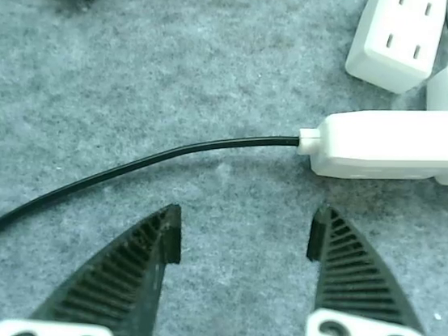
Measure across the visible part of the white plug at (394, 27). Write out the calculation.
Real span: about 3.3 cm
Edges: (361, 16), (438, 42)
Span in the image = sqrt((438 - 361)^2 + (42 - 16)^2) = 81 px
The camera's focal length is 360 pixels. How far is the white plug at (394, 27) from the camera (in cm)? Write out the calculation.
Distance = focal length * real span / span in the image = 360 * 3.3 / 81 = 14.7 cm
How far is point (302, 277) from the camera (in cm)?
14.3
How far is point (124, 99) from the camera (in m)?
0.16
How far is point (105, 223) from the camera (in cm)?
14.4
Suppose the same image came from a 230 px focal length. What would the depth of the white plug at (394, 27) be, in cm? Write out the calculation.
Distance = focal length * real span / span in the image = 230 * 3.3 / 81 = 9.4 cm
